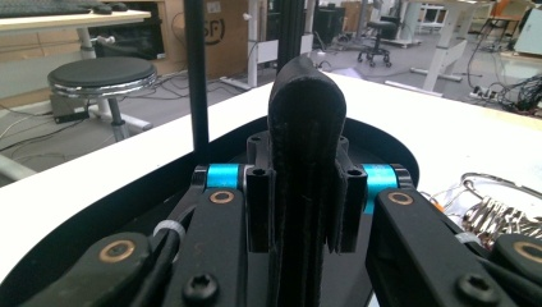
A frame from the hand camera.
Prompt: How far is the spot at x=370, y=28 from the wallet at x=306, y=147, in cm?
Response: Close to 439.0 cm.

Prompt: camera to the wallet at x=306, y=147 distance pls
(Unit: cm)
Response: Around 8.2 cm.

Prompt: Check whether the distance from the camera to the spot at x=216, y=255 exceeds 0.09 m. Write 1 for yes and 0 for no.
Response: 0

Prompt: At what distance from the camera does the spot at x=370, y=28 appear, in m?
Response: About 3.867 m.

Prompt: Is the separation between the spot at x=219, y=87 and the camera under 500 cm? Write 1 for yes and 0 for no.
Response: 1

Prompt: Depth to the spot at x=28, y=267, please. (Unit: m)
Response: Looks like 0.132 m.

